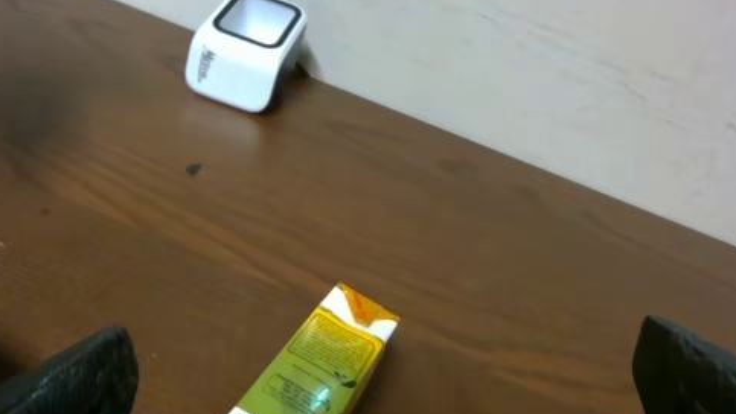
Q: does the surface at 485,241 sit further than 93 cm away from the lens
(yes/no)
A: no
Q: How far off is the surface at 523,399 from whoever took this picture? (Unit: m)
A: The depth is 0.313 m.
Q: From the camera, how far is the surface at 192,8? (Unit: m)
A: It's about 0.600 m away.
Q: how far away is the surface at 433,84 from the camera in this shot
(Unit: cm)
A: Roughly 57.9 cm.
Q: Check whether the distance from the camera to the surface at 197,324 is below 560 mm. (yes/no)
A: yes
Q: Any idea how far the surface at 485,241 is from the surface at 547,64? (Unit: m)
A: Approximately 0.230 m.
